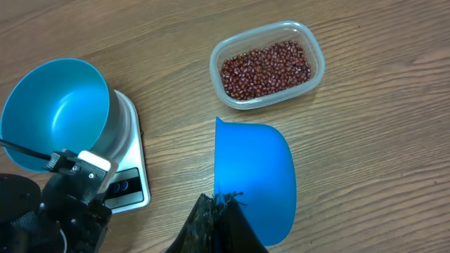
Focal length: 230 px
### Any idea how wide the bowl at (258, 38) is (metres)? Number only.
0.161

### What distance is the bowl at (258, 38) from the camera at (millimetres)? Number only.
356

